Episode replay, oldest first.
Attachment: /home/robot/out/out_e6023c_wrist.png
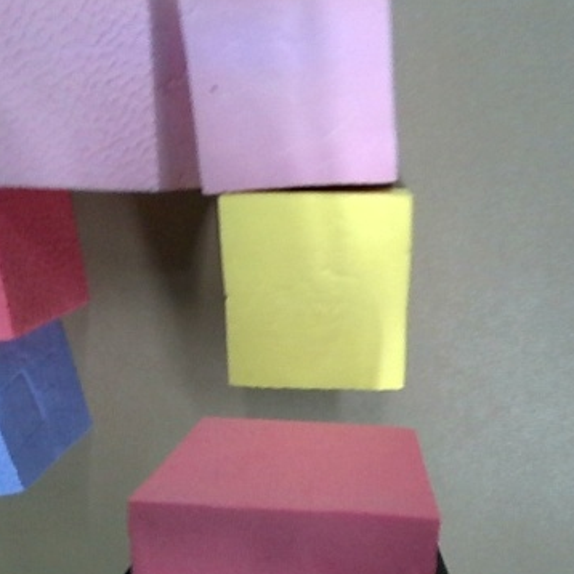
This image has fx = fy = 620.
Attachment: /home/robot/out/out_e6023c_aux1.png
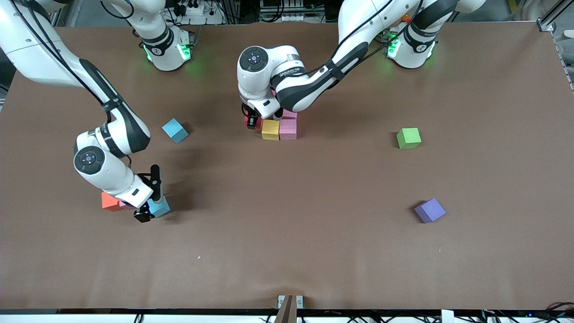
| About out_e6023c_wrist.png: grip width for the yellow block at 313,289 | 6 centimetres |
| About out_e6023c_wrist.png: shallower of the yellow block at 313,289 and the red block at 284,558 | the red block |
